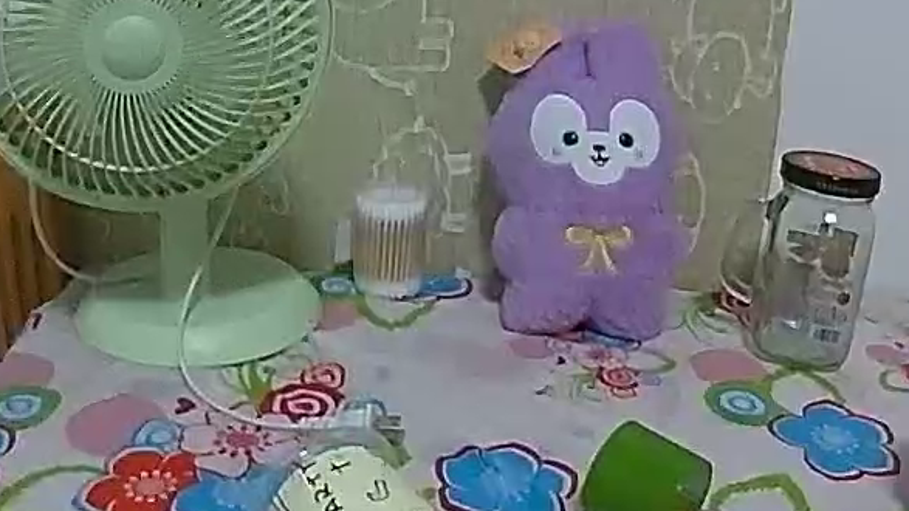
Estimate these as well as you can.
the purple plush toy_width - 12 centimetres
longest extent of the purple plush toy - 21 centimetres
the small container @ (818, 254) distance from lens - 58 centimetres
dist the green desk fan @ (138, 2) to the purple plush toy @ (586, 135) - 31 centimetres
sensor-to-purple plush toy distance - 63 centimetres
